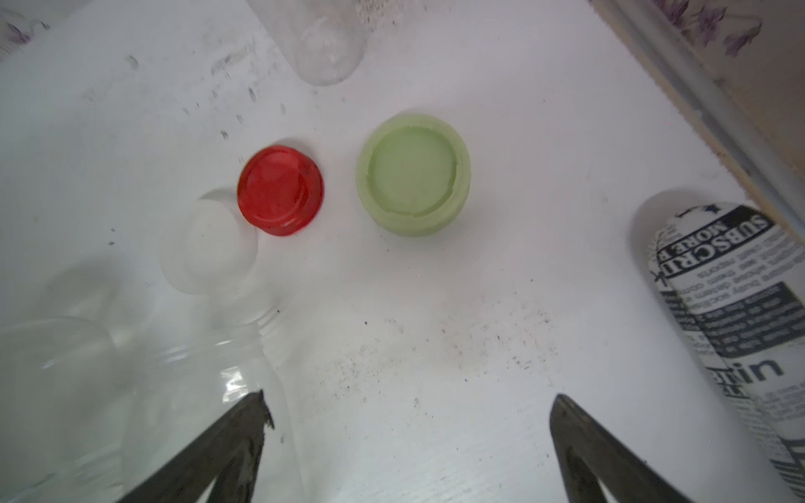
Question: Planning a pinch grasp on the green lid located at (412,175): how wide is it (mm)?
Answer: 79

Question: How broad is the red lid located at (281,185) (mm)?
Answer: 64

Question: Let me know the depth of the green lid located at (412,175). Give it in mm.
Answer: 202

